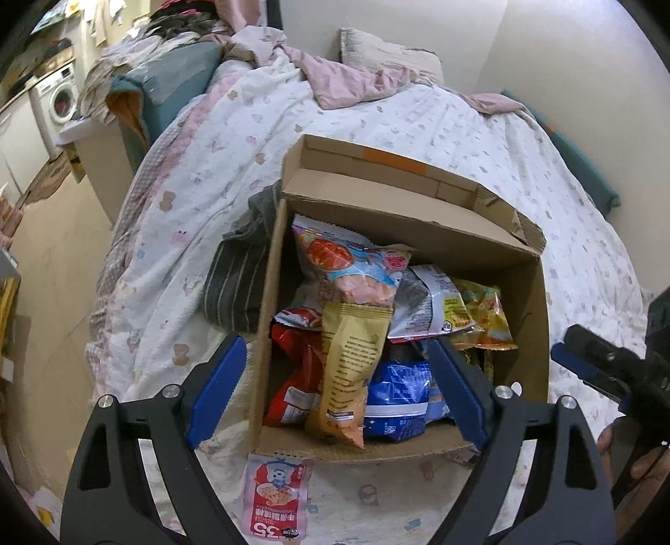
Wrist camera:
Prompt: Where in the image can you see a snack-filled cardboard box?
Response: <540, 294>

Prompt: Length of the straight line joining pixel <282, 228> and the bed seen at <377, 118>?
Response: 54.4 centimetres

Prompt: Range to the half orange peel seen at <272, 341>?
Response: Not in frame

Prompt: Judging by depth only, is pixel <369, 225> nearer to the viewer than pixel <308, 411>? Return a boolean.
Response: False

